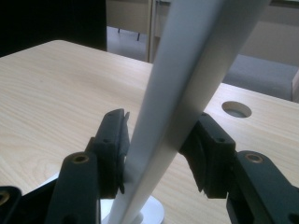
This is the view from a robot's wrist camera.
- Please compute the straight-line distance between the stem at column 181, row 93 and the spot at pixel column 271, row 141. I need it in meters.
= 0.313
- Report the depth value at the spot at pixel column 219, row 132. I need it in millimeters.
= 80
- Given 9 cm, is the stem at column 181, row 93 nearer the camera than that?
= Yep.
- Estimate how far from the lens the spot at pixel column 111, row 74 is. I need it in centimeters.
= 44.4
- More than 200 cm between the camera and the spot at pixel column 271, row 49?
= Nope.
